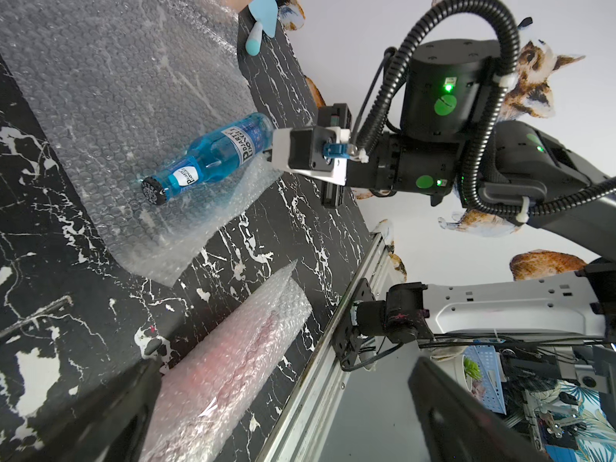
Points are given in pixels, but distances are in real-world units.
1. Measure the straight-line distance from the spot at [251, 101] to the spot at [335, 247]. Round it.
I get 32 cm.
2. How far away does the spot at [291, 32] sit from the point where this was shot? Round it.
About 68 cm from the camera.
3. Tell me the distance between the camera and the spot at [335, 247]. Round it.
Its depth is about 56 cm.
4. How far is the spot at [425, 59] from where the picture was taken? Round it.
It's roughly 19 cm from the lens.
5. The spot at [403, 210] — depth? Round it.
Maybe 74 cm.
